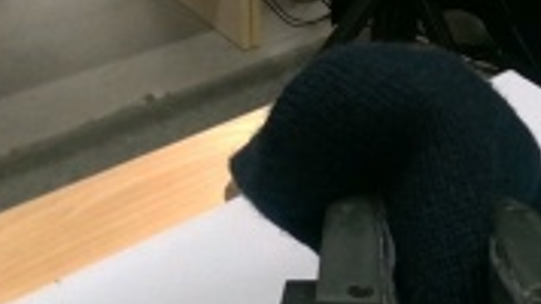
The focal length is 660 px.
<question>Of the two, the point at (235,74) and the point at (493,190), which is closest to the camera?
[1] the point at (235,74)
[2] the point at (493,190)</question>
<answer>[2] the point at (493,190)</answer>
<question>The point at (247,31) to the point at (381,272), how far?
[1] 28.8 centimetres
[2] 52.1 centimetres
[3] 171.2 centimetres
[4] 94.5 centimetres</question>
<answer>[3] 171.2 centimetres</answer>
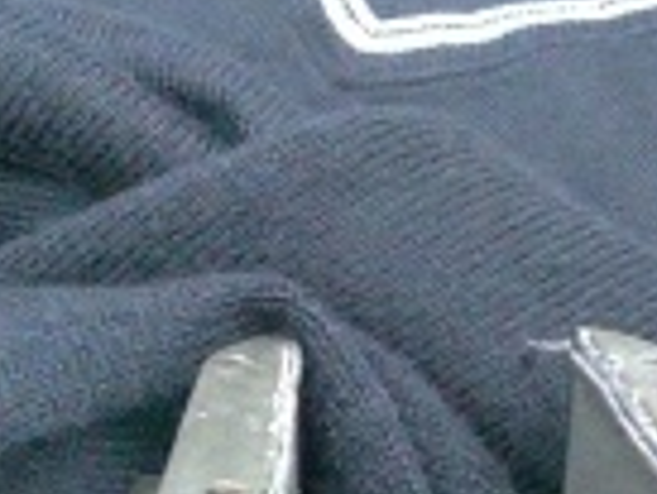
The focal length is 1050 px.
<question>Of the two, the point at (568,31) and the point at (11,261), which is closest to the camera?
[1] the point at (568,31)
[2] the point at (11,261)</question>
<answer>[2] the point at (11,261)</answer>
<question>The point at (11,261) to the point at (568,31), how far?
[1] 5.4 centimetres
[2] 10.9 centimetres
[3] 7.6 centimetres
[4] 15.6 centimetres</question>
<answer>[4] 15.6 centimetres</answer>
